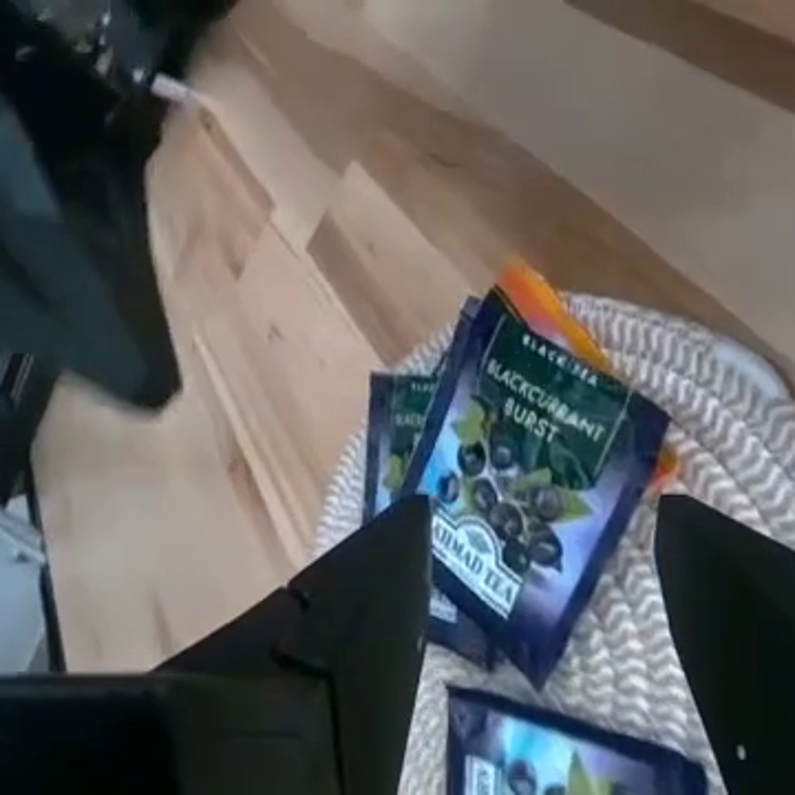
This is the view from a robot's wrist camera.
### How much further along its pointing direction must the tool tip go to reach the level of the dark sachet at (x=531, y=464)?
5.8cm

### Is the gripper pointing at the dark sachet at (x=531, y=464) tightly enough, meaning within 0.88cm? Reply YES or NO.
NO

